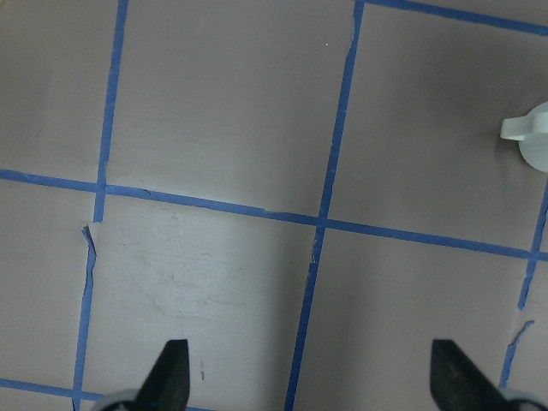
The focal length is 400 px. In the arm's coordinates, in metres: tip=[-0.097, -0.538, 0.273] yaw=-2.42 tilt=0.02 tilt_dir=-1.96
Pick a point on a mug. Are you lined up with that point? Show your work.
Mug: at (536, 149)
Spot straight below the gripper: (283, 234)
Offset right in the picture ≈ 0.276 m
Offset up in the picture ≈ 0.090 m
Picture right, in the arm's axes = (cos(yaw), sin(yaw)) = (cos(-2.42), sin(-2.42)) = (-0.751, -0.661)
Picture up, in the arm's axes = (-sin(yaw), cos(yaw)) = (0.661, -0.751)
Move = offset right × picture right + offset up × picture up = 0.276 × (-0.751, -0.661) + 0.090 × (0.661, -0.751) = (-0.148, -0.250) m
New position = tip + move = (-0.097, -0.538) + (-0.148, -0.250) = (-0.245, -0.788) m
Distance to move = √((-0.148)² + (-0.250)²) = 0.291 m
Lined up (within 0.02 m)? 0.291 ≥ 0.02, so no
